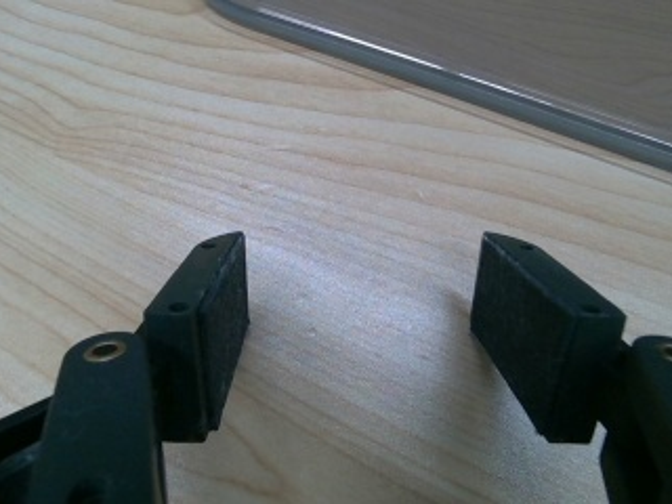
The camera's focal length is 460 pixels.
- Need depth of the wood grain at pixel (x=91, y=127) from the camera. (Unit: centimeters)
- 13.6 cm
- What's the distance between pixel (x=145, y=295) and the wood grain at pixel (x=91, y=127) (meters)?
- 0.062 m
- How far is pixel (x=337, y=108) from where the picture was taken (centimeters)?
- 14.0 cm
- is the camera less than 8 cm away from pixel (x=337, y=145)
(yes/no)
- No
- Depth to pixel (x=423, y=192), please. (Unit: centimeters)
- 12.5 cm
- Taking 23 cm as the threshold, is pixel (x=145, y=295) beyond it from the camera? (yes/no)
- No
